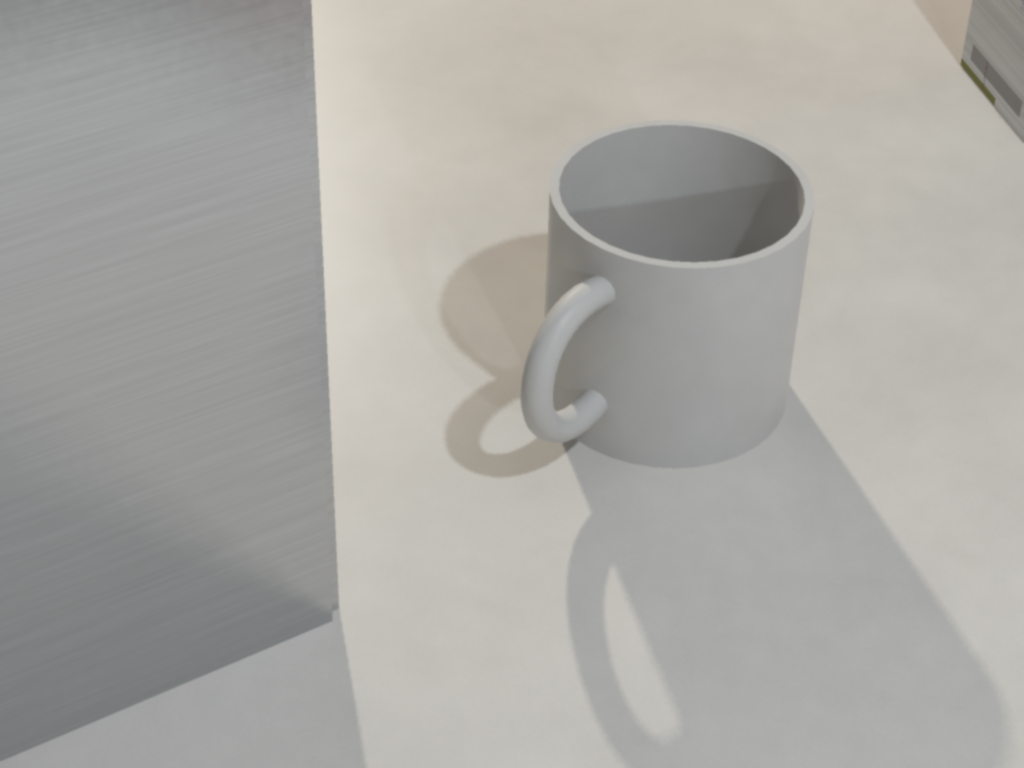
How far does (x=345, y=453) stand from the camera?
651mm

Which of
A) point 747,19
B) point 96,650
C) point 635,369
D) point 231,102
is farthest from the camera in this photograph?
point 747,19

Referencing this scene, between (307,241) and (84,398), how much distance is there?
68 mm

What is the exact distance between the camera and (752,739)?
1.840ft

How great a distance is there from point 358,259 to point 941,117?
255 millimetres

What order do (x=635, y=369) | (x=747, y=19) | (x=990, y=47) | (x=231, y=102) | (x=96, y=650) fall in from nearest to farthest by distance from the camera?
(x=231, y=102) < (x=96, y=650) < (x=635, y=369) < (x=990, y=47) < (x=747, y=19)

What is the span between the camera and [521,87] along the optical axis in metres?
0.831

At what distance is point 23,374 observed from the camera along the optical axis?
47.9cm

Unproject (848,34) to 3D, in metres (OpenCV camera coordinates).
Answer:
(0.146, -0.152, 0.871)

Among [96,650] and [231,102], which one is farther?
[96,650]

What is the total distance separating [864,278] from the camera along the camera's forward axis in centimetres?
73.2

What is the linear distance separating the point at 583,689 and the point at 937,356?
20.2cm

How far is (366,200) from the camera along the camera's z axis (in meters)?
0.764

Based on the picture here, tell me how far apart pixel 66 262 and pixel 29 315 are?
1.6 cm

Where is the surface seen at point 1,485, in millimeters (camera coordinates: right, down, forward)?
(-126, 25, 494)

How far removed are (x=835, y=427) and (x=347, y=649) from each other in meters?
0.187

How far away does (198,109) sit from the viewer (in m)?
0.464

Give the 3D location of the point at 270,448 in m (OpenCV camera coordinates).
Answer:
(-0.065, 0.017, 0.538)

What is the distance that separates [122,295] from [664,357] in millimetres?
198

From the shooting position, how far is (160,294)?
1.602 ft

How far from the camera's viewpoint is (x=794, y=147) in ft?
2.624

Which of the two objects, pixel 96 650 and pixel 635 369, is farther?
pixel 635 369

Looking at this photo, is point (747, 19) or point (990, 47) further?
point (747, 19)
